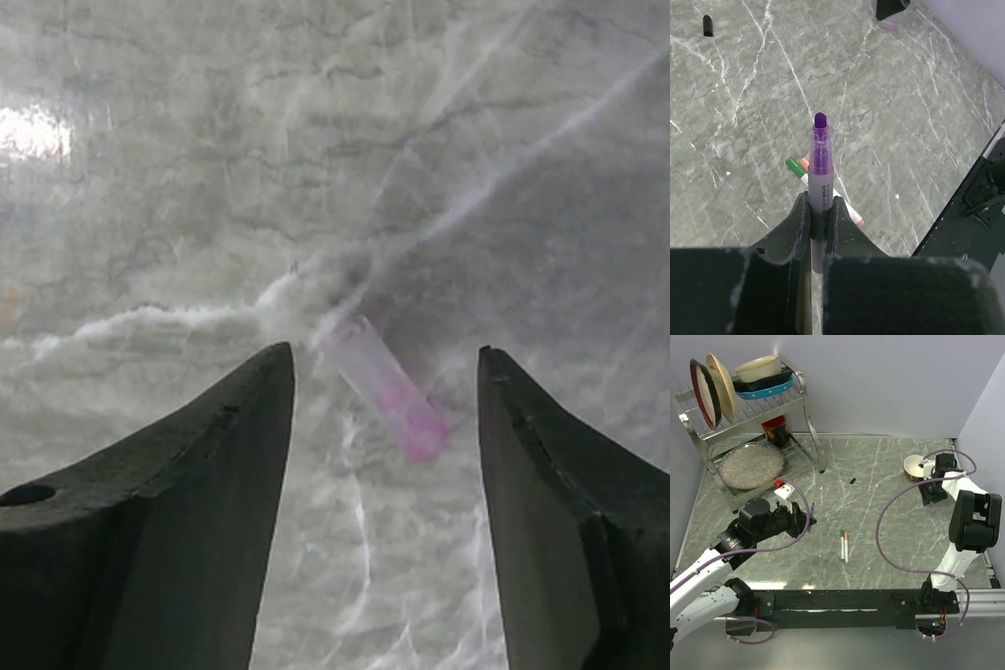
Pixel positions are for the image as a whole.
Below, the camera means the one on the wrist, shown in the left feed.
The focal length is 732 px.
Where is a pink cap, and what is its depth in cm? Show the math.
Pixel: (425, 434)
Edges: (402, 446), (440, 416)
Size in pixels = √((440 - 402)² + (446 - 416)²) = 48 px
Physical size ≈ 1.3 cm
Distance = focal length × physical size / size in pixels = 732 × 1.3 / 48 = 19.8 cm
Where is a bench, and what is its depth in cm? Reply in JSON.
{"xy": [79, 54], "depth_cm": 13.7}
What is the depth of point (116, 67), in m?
0.14
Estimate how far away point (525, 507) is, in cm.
8.5
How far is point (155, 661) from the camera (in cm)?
7.2
